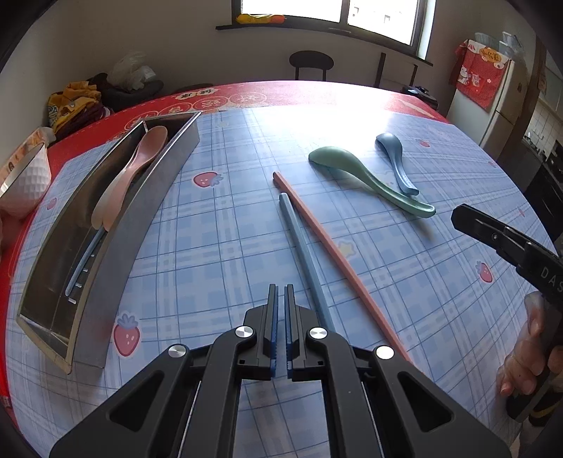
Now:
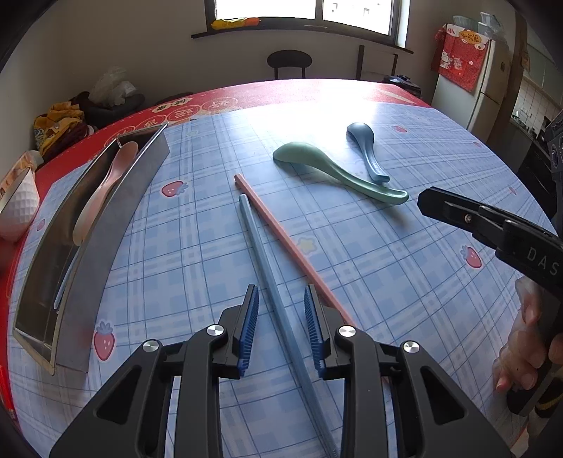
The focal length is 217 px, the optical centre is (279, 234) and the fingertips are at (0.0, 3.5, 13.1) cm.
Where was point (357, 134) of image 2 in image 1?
[387, 145]
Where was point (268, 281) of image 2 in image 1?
[312, 281]
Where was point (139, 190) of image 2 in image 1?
[170, 177]
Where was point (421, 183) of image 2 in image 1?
[443, 199]
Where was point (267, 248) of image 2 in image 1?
[310, 249]
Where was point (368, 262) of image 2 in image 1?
[400, 269]
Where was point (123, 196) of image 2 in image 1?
[154, 181]
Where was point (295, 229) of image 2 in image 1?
[335, 233]
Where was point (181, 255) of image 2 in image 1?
[219, 249]
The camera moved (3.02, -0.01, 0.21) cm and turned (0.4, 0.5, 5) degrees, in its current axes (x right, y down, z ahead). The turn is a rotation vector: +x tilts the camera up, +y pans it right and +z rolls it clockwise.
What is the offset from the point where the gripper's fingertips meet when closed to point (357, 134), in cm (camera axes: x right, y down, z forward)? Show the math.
Same point in image 1: (387, 145)
Lens distortion: too large to triangulate
Estimated depth ≈ 24.3 cm
Right of the camera ≈ 9.9 cm
Down from the camera ≈ -12.6 cm
From the fingertips = (right, down, depth) - fingertips = (9.9, -12.6, 24.3) - (0.0, 3.5, 13.1) = (9.9, -16.1, 11.2) cm
Would closing now pinch that exact spot? no
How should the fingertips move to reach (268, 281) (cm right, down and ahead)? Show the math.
Same point in image 1: (312, 281)
Lens distortion: small
With the camera's turn undone = (312, 281) rotated by (-0.4, -0.5, -5) degrees = (314, 280)
Shift in x = 314 - 268 = 46 px
Pixels from centre = 314 - 279 = 35 px
Depth = (focal length · move right - pixels from centre · move ahead) / shift = (217 · 3.02 - 35 · 0.21) / 46 = (655.34 - 7.35) / 46 = 647.99 / 46 = 14.1 cm
Right of the camera = (x - centre x) · depth / focal length = (268 - 279) · 14.1 / 217 = -0.7 cm
Down from the camera = (y - centre y) · depth / focal length = (281 - 234) · 14.1 / 217 = 3.1 cm
From the fingertips = (right, down, depth) - fingertips = (-0.7, 3.1, 14.1) - (0.0, 3.5, 13.1) = (-0.7, -0.4, 1.0) cm
Would closing now pinch that exact spot? maybe
